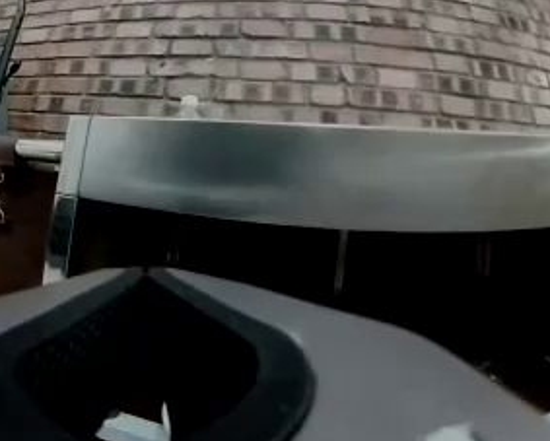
What is the distance between the camera and the spot at (214,51), in cm? 66.0cm
Q: distance between the spot at (135,199) and the spot at (150,107), in cm? 53.8cm
From the camera's point of view, is the spot at (34,51) or the spot at (309,156) farther away? the spot at (34,51)
